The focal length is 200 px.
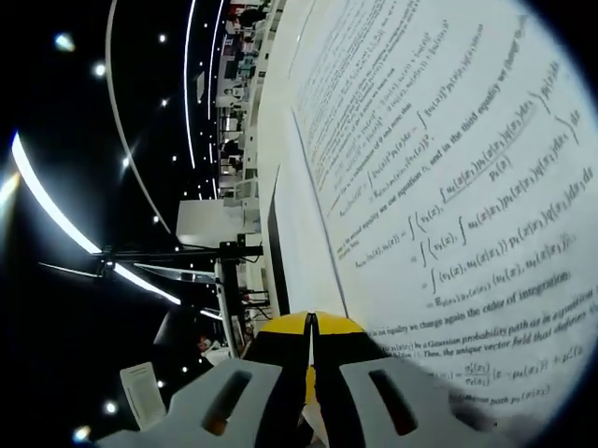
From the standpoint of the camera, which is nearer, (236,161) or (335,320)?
(335,320)

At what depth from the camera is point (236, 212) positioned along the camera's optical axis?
4.207 meters

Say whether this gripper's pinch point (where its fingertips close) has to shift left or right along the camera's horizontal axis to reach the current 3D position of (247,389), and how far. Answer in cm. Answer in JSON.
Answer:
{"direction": "left", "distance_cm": 2.3}

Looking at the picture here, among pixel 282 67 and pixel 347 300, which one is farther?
pixel 282 67

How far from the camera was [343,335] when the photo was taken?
0.082m

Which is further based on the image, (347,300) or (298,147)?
(298,147)

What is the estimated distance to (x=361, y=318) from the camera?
3.36 inches

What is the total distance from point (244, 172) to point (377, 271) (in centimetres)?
316.9

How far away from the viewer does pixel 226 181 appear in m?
5.020

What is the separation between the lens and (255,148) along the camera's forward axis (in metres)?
2.433

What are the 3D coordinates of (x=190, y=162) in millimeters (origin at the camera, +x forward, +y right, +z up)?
(4495, -3184, 1785)

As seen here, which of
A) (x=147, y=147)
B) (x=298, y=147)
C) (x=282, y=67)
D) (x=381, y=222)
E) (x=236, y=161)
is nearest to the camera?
(x=381, y=222)

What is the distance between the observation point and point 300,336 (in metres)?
0.081

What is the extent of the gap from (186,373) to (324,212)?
5.026 m

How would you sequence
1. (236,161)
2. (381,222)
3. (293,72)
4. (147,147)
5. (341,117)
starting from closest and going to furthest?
1. (381,222)
2. (341,117)
3. (293,72)
4. (147,147)
5. (236,161)

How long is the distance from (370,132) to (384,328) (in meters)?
0.080

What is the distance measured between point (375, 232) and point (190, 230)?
187.31 inches

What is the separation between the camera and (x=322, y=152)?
0.117 m

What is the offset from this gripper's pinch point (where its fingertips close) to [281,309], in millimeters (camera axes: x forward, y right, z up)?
(206, -49, -84)

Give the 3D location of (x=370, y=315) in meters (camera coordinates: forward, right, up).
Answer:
(0.077, 0.028, -0.038)

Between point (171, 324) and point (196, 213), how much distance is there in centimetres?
343.3

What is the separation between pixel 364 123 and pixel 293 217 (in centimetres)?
13.8

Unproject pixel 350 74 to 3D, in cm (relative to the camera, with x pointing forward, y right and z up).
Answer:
(7.9, 2.3, 8.1)

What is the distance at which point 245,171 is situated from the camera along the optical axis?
2.903 metres

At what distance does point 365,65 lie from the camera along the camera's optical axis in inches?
2.61

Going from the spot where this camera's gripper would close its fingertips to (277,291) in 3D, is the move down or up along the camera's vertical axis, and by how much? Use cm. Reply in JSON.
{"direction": "down", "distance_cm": 6.2}

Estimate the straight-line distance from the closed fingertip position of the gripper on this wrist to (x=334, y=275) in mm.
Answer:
39
